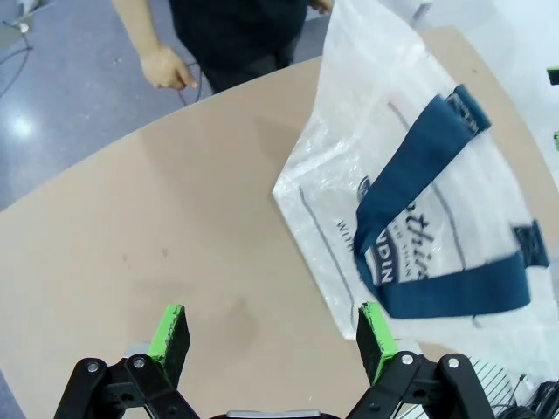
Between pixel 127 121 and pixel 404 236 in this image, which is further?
pixel 127 121

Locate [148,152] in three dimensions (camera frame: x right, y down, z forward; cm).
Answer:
(-19.6, -9.2, 44.0)

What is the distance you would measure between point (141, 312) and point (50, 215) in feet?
0.686

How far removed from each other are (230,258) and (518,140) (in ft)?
2.171

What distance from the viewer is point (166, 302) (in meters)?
0.402

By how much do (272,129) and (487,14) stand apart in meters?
0.847

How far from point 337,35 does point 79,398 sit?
0.315 meters

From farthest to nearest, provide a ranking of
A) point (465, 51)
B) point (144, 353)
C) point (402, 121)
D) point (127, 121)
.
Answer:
point (127, 121), point (465, 51), point (402, 121), point (144, 353)

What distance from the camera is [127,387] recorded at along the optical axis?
0.089m

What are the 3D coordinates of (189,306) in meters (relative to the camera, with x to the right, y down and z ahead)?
(-0.121, 0.126, 0.406)

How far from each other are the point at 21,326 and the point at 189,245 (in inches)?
12.50

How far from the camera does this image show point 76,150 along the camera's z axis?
1.294 metres

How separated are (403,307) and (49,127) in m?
1.745

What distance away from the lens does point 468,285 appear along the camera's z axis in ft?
0.723

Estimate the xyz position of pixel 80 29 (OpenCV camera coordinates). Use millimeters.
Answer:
(-1214, -1132, 1426)

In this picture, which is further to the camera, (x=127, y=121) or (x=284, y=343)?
(x=127, y=121)

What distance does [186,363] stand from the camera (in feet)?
1.277

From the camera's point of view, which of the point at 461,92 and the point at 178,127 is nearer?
the point at 461,92

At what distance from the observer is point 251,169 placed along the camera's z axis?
45.6 cm

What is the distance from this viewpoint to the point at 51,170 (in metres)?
1.258

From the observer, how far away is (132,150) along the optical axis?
0.436 metres

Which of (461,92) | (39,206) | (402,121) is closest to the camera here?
(461,92)

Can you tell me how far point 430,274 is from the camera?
263mm
